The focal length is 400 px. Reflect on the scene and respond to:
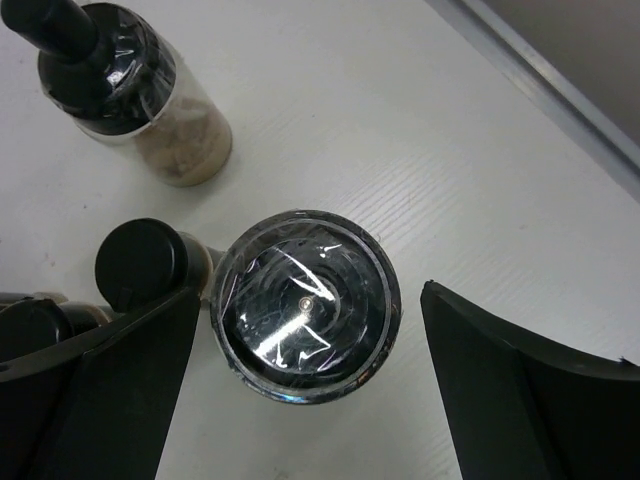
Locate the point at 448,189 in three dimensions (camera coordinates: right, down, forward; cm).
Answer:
(8.5, -3.6, 26.3)

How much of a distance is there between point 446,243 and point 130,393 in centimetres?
20.9

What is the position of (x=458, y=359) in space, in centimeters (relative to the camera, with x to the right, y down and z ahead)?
(3.8, 3.2, 10.9)

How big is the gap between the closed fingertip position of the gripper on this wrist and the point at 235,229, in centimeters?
13.9

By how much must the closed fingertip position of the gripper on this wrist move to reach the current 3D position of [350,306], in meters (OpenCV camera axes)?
(0.015, 0.002, -0.017)

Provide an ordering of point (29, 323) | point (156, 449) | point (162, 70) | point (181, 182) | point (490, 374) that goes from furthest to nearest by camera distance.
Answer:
point (181, 182), point (162, 70), point (29, 323), point (156, 449), point (490, 374)

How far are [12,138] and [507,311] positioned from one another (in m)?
0.386

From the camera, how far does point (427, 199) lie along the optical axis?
263mm

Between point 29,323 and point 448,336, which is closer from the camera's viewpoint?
point 448,336

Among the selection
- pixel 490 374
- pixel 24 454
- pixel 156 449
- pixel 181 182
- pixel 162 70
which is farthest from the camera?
pixel 181 182

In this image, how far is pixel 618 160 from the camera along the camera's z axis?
0.844 feet

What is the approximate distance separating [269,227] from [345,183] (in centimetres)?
14.5

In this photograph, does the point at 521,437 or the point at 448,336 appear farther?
the point at 448,336

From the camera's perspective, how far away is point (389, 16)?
0.953ft

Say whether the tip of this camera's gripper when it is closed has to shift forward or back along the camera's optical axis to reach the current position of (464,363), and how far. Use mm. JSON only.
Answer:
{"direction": "back", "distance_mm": 44}

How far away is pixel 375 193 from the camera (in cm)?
26.8

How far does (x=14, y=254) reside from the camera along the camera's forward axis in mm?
288

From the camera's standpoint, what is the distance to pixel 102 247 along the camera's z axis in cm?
16.8

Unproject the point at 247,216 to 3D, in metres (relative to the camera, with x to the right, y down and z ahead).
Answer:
(-0.052, -0.019, 0.274)

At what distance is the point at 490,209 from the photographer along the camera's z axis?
25.8 centimetres

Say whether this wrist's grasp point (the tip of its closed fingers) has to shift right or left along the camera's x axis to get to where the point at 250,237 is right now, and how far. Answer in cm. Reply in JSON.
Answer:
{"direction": "left", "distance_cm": 1.9}

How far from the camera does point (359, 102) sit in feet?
0.921

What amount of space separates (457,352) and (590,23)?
263mm

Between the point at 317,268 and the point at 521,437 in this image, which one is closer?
the point at 521,437

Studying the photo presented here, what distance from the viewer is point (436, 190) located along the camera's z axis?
264mm

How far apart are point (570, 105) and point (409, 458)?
10.09 inches
